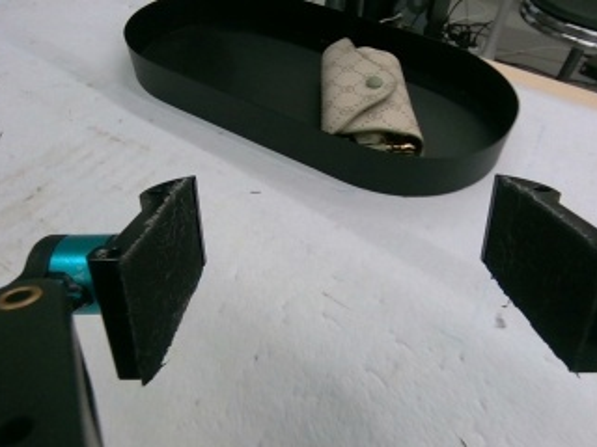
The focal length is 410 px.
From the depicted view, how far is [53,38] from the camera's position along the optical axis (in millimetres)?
354

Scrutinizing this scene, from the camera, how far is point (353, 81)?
26.0 cm

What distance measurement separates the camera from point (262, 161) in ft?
0.831

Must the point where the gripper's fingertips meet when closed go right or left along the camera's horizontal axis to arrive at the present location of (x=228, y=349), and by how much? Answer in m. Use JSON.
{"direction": "left", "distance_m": 0.042}

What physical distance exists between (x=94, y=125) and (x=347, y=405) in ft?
0.774

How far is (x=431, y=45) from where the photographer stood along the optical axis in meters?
0.312

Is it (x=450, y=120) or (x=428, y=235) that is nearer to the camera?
(x=428, y=235)

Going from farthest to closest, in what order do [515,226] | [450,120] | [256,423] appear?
[450,120], [256,423], [515,226]

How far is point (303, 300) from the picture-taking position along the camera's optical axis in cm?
18.8

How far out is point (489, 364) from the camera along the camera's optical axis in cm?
16.9

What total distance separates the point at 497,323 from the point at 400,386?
0.058m

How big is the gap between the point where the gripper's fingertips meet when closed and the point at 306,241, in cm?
10.0

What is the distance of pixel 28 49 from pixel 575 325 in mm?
415

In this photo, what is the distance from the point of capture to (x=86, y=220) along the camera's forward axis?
21.6 centimetres

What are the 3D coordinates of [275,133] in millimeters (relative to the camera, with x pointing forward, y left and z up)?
(249, 14, 55)

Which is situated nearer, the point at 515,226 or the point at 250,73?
the point at 515,226

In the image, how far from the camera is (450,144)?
10.72 inches

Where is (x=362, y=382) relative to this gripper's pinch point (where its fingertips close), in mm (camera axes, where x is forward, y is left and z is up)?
(51, -14, -58)

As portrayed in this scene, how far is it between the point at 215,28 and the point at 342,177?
22.3 cm

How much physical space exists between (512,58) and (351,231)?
6.256 ft

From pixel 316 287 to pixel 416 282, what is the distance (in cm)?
5.0

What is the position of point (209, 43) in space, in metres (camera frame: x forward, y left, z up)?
(0.356, 0.077, 0.158)

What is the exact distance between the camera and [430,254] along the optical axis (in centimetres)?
20.8

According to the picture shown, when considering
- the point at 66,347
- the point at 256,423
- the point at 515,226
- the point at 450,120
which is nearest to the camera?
the point at 66,347

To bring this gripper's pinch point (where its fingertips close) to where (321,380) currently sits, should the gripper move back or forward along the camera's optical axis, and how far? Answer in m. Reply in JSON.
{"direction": "forward", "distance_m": 0.051}

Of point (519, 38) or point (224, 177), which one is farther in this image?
point (519, 38)

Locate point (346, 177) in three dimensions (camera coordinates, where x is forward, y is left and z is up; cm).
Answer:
(24.0, -2.8, 2.7)
